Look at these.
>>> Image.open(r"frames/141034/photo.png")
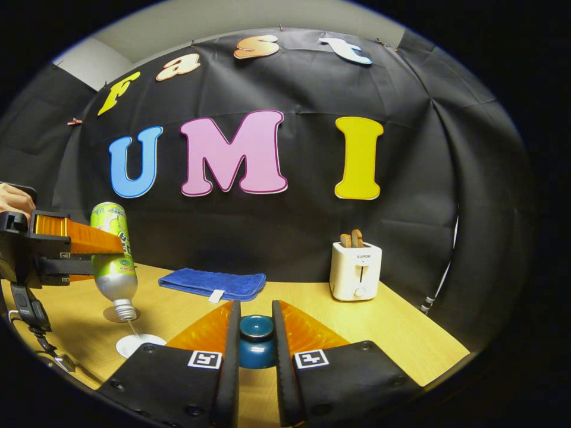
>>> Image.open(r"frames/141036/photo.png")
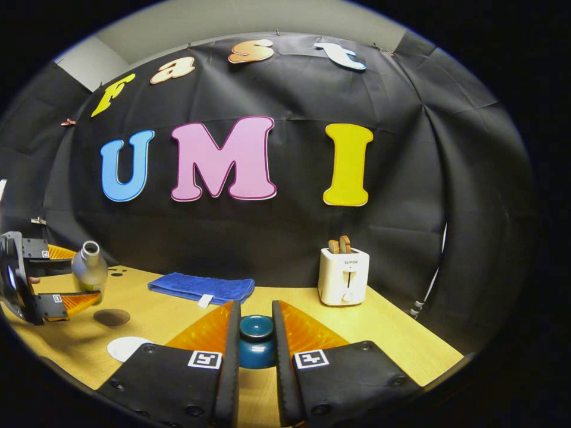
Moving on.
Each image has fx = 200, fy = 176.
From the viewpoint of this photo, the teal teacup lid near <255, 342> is 8.9 centimeters away.
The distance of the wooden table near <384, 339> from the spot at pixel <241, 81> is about 110.5 centimeters.
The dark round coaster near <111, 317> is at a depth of 27.3 centimeters.
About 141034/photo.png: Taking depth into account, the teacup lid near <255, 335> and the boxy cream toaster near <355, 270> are 44.0 centimeters apart.
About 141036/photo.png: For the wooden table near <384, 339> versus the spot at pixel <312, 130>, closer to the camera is the wooden table near <384, 339>.
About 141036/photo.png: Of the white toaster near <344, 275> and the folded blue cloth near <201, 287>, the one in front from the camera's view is the white toaster.
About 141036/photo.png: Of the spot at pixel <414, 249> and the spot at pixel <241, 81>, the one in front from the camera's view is the spot at pixel <414, 249>.
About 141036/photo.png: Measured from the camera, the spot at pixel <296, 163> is 65.1 centimeters away.
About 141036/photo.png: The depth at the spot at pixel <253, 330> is 9.6 centimeters.
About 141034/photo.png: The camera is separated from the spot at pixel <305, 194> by 65.6 centimeters.
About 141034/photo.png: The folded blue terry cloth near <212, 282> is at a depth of 62.6 centimeters.
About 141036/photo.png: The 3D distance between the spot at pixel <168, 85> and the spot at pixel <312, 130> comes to 79.4 centimeters.
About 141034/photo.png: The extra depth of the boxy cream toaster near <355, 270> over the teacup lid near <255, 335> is 38.0 centimeters.
